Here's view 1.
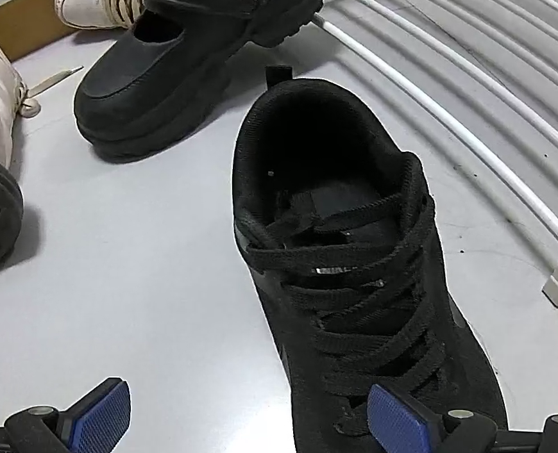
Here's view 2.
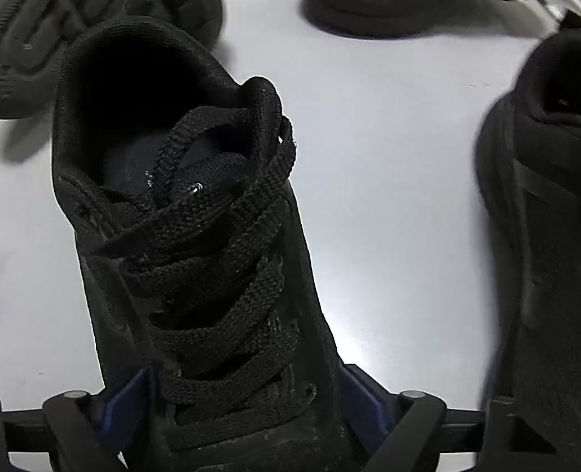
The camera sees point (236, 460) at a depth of 10.3 cm.
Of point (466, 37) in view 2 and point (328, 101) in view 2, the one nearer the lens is point (328, 101) in view 2.
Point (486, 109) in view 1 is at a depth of 37.9 cm.
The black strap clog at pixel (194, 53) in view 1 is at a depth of 36.6 cm.
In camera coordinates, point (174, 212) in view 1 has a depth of 35.7 cm.
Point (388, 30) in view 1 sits 46.9 cm from the camera.
